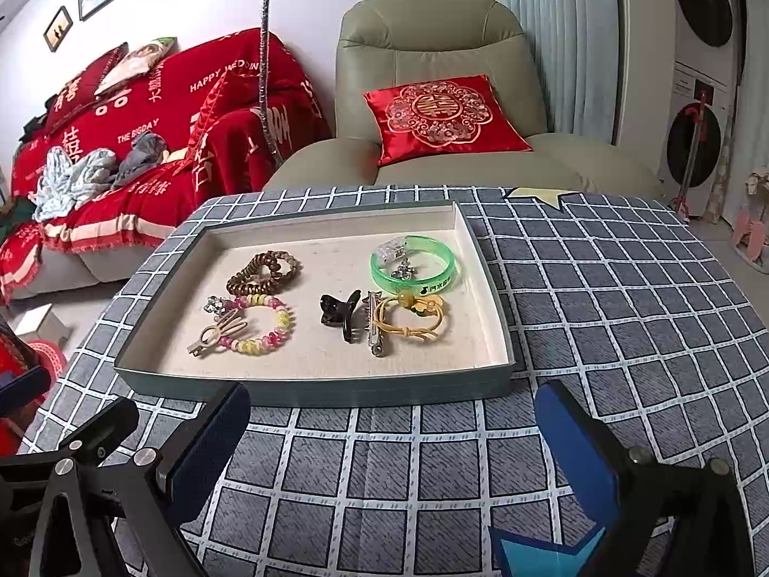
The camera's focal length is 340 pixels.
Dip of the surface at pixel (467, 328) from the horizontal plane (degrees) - 2°
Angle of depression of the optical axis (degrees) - 40°
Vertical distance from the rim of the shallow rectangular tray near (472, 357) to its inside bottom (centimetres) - 3 cm
